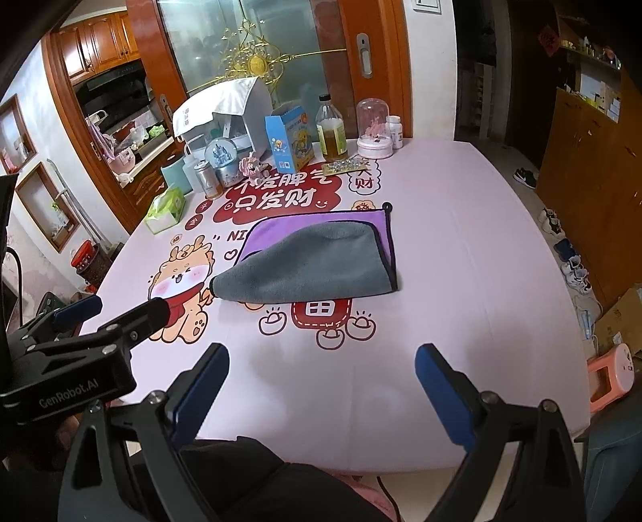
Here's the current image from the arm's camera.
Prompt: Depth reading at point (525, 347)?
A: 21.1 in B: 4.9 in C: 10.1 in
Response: C: 10.1 in

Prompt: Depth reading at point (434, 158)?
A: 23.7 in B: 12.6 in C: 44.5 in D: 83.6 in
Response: A: 23.7 in

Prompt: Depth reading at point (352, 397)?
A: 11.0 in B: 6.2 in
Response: A: 11.0 in

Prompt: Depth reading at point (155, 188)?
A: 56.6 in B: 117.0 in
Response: A: 56.6 in

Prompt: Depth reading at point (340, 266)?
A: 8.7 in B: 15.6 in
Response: B: 15.6 in

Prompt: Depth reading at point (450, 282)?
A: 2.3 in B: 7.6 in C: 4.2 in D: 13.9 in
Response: D: 13.9 in

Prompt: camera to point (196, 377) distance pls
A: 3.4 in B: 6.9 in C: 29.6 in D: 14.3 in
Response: A: 3.4 in

